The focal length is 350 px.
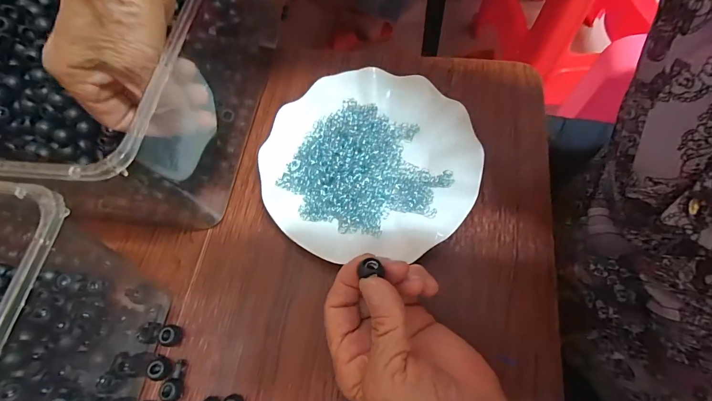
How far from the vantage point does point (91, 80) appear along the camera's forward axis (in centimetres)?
20.5

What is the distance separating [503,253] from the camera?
28.1 cm

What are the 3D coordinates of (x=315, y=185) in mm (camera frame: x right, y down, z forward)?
(-34, -13, 297)

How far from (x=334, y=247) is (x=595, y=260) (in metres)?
0.218

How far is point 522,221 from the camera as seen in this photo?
0.289 meters

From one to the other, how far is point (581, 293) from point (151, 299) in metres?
0.365

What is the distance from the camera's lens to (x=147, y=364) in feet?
0.862

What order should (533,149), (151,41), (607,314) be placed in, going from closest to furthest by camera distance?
(151,41)
(607,314)
(533,149)

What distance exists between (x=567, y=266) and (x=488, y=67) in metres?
0.208

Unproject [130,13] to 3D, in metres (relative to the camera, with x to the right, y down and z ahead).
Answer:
(-0.118, -0.098, 0.185)

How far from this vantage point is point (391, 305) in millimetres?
192

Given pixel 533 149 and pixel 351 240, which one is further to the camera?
pixel 533 149

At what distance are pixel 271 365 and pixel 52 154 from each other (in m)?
0.261

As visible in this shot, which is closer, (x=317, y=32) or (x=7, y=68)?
(x=7, y=68)

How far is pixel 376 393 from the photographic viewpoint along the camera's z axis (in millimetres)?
177

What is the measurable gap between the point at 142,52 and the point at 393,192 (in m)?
0.198

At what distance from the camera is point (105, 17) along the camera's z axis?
7.21 inches

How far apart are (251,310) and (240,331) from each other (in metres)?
0.018

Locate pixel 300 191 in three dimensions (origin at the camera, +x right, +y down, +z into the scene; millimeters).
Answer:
(-47, -7, 298)

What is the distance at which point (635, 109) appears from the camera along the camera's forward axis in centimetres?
21.3

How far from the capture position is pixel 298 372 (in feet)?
0.850

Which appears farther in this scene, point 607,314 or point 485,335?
point 607,314

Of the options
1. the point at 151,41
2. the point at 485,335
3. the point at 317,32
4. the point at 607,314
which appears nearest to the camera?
the point at 151,41
